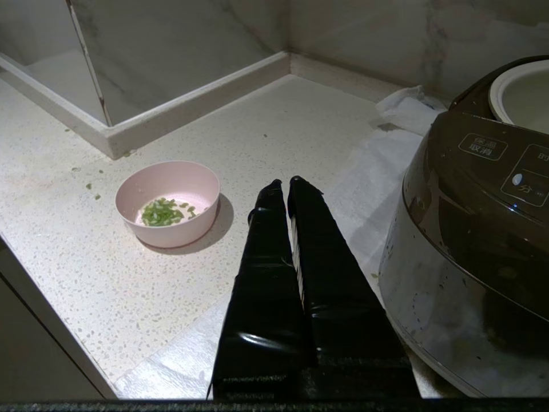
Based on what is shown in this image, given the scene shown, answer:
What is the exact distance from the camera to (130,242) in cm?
41.5

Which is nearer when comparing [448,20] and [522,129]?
[522,129]

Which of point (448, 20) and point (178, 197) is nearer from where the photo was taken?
point (178, 197)

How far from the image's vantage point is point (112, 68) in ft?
1.59

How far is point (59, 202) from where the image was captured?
1.523 feet

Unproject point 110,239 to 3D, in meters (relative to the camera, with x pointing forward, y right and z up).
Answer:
(0.419, -0.193, -0.039)

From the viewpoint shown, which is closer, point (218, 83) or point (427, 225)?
point (427, 225)

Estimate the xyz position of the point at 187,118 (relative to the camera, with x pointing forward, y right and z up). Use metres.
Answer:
(0.606, -0.146, 0.145)

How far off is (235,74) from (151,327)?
47.9cm

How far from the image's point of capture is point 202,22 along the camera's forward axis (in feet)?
1.86

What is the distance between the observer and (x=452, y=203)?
0.20 m

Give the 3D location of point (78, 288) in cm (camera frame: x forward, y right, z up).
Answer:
(36.9, -20.3, -8.5)

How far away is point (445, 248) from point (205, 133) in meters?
0.46

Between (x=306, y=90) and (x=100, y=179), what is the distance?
1.331 ft

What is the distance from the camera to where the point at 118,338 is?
0.33 meters

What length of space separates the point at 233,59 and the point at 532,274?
59.4 centimetres

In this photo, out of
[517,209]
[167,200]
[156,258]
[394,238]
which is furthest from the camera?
[167,200]

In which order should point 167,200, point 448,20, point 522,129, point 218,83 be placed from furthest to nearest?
point 218,83 > point 448,20 > point 167,200 > point 522,129

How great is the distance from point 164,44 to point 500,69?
429mm

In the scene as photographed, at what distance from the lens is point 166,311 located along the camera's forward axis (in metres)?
0.35

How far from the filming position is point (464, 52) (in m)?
0.55

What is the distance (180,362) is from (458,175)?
0.26 metres

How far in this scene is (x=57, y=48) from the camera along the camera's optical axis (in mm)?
502
